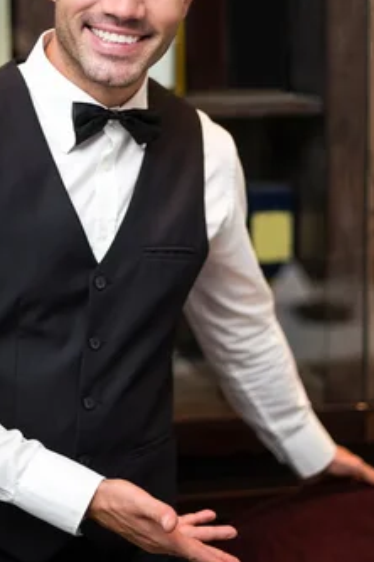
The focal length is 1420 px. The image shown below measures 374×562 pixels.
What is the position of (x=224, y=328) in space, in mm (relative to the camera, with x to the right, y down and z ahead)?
(56, 71, 2109)

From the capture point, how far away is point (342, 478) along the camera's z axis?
2135 millimetres

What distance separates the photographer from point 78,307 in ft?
6.21

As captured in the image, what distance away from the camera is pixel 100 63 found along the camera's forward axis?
1842mm

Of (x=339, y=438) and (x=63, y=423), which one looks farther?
(x=339, y=438)

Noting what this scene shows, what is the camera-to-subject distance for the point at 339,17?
2.48 m

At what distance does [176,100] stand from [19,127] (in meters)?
0.31

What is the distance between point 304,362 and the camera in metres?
2.60

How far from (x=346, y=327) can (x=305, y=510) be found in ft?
2.36

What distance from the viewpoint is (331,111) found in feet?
8.25

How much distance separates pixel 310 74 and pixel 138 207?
2.38 feet

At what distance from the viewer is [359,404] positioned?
256cm

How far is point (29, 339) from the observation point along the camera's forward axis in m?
1.88

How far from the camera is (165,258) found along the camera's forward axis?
1.94 metres

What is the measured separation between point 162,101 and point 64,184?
253 mm

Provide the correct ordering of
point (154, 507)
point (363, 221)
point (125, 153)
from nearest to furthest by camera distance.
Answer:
point (154, 507), point (125, 153), point (363, 221)

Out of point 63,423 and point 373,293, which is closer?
point 63,423

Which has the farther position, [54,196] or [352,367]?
[352,367]

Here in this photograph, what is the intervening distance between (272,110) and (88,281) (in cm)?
77

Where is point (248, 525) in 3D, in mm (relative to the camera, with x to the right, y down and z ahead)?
(82, 328, 1924)

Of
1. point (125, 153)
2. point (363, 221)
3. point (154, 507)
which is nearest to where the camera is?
point (154, 507)

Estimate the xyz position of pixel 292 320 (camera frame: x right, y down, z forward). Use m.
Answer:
(0.19, 0.07, 2.61)

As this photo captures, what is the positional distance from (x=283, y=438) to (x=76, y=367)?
397mm
